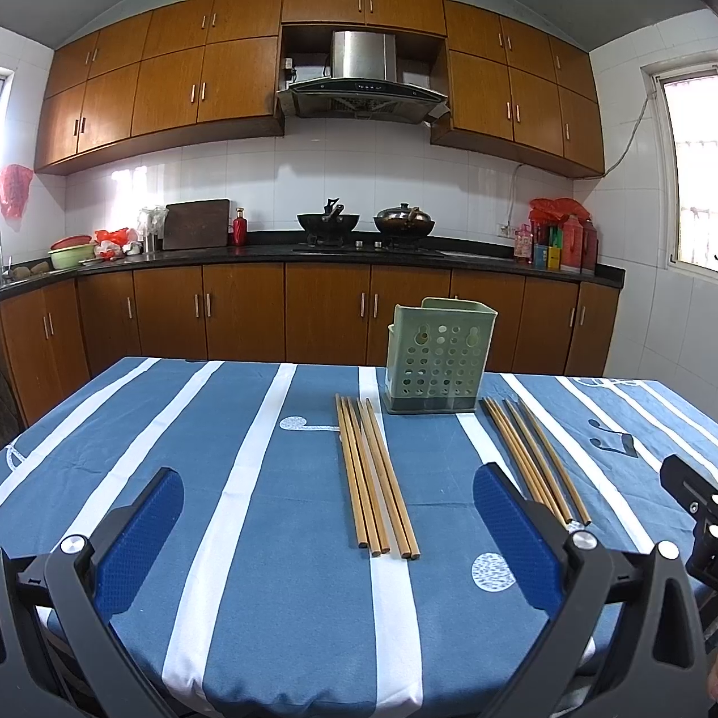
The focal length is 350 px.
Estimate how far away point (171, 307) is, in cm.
153.7
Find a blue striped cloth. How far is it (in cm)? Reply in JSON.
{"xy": [259, 607], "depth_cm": 19.1}
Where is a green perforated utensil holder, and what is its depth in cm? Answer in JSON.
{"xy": [438, 346], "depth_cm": 41.9}
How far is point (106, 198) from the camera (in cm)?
181.9
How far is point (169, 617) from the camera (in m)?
0.170
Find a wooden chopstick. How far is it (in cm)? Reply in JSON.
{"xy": [561, 469], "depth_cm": 32.0}
